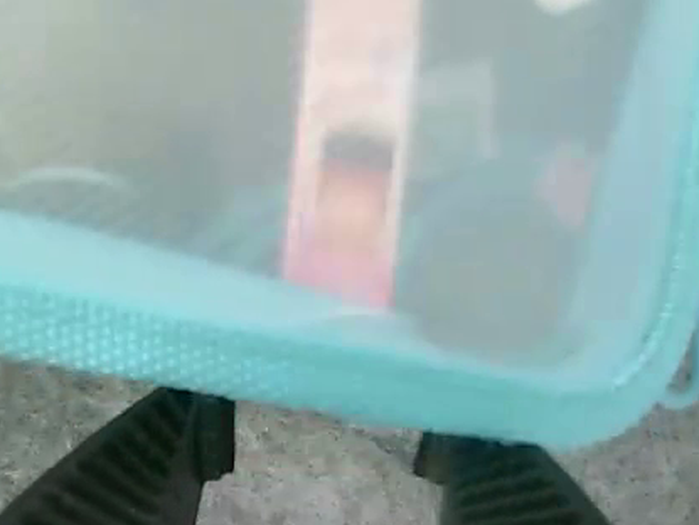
What is the depth value of point 14,310? Use cm.
Roughly 9.4 centimeters.
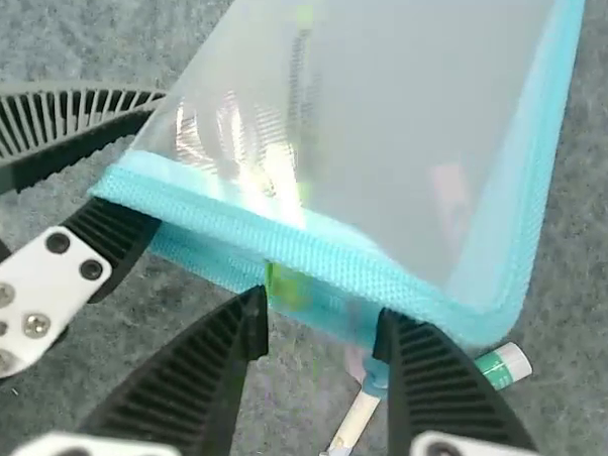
What is the depth value of the green cap at 499,363? Use cm.
Roughly 25.0 centimeters.
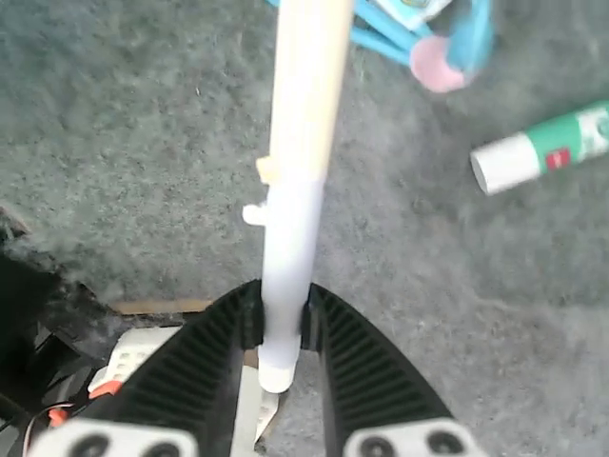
What is the depth value of the pen at 300,144? Use cm.
Roughly 9.2 centimeters.
